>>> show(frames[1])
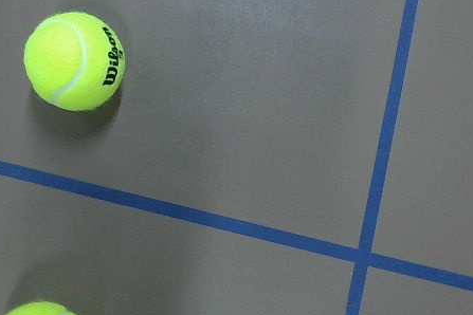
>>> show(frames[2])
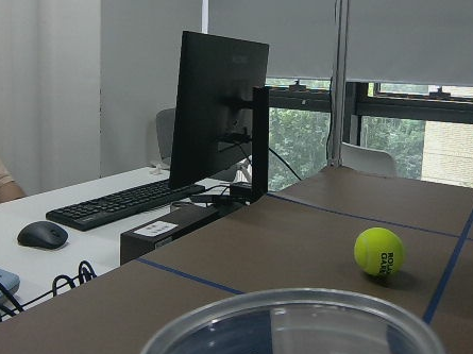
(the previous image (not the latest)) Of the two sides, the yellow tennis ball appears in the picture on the left.
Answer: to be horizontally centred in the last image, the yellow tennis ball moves left.
